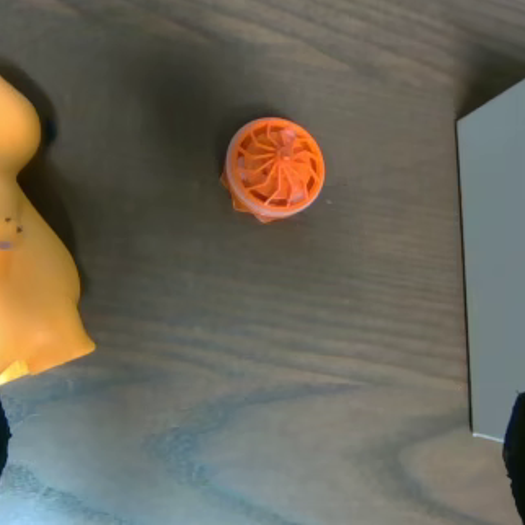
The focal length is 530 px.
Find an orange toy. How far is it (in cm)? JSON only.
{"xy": [274, 160], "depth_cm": 26.6}
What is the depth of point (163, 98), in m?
0.29
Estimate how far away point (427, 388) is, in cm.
29.2
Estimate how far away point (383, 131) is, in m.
0.32
